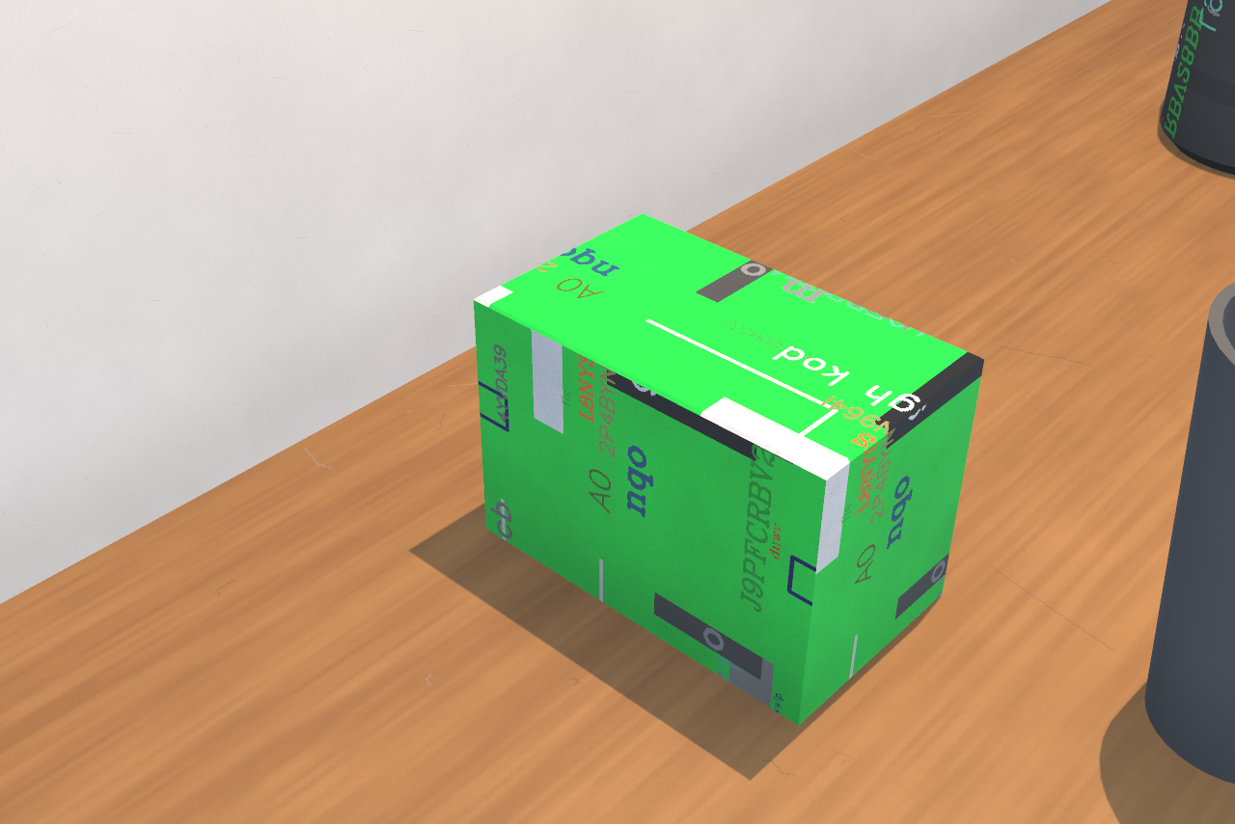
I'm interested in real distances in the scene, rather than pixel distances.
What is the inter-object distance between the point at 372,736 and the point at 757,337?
0.460ft

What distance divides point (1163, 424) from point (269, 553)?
0.948 feet

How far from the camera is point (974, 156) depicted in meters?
0.649

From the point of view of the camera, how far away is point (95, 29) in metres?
0.396

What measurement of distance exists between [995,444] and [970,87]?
0.298 meters

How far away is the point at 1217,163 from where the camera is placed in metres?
0.634

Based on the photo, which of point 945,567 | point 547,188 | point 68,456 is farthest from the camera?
point 547,188

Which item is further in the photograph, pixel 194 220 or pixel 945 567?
pixel 194 220

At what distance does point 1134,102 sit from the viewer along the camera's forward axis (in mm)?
700

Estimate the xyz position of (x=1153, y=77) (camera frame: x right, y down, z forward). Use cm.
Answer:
(26.5, -16.5, 72.5)

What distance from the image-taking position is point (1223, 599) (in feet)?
1.086

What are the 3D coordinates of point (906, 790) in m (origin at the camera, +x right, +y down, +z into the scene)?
(0.070, 0.092, 0.356)

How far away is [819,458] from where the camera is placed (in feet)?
1.089

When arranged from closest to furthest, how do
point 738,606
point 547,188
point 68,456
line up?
point 738,606
point 68,456
point 547,188

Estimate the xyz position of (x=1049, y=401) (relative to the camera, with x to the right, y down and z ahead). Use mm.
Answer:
(145, -3, 493)

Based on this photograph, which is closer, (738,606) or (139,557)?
(738,606)

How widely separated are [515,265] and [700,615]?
0.227 m

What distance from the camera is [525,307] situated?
0.385 meters

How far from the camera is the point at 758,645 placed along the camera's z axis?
1.210 feet

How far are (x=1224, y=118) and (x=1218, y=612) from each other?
35.6cm

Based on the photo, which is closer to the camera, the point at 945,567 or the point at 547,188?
the point at 945,567

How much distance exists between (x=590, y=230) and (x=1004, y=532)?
23.1 cm

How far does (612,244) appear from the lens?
1.357 feet
